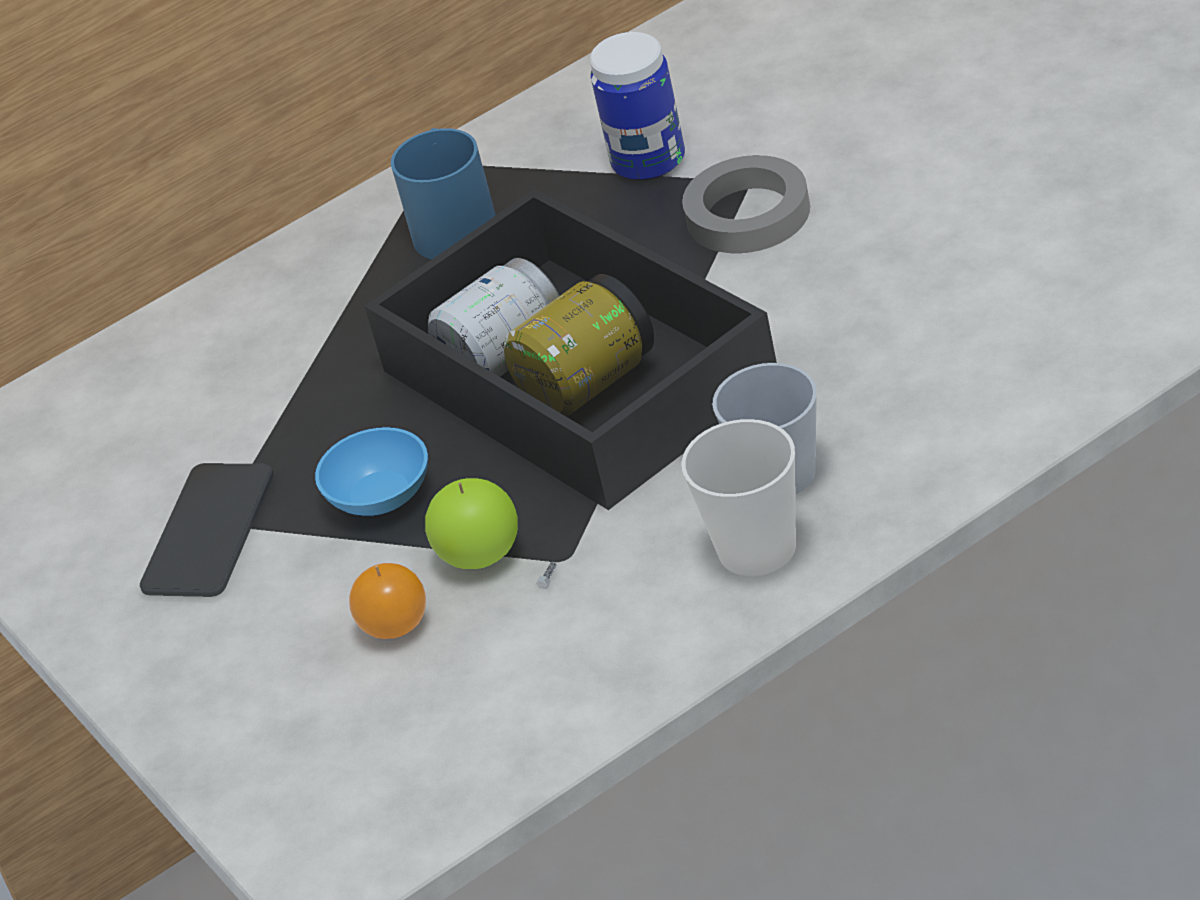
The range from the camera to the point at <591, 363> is 8.5 ft.
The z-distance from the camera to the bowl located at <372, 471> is 8.6 ft.
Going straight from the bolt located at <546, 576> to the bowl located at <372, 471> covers 0.7 ft.
